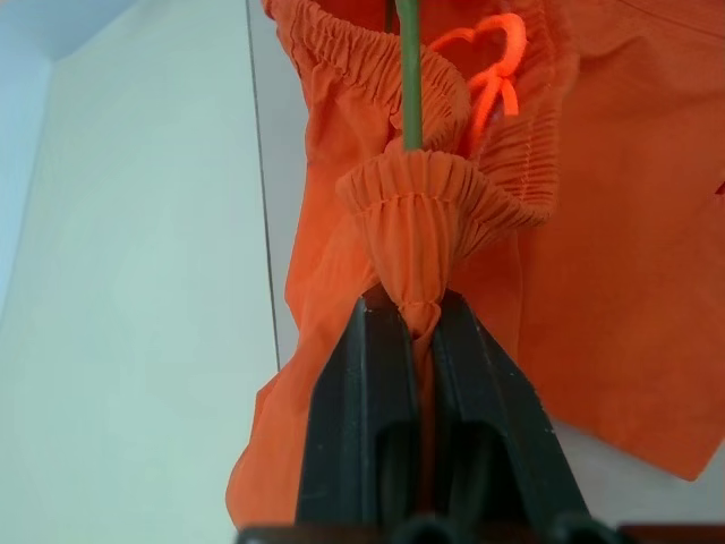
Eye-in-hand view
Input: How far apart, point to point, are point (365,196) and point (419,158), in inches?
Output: 0.5 inches
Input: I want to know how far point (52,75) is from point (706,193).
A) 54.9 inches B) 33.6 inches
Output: B) 33.6 inches
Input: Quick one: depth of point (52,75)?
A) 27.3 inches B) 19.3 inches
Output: A) 27.3 inches
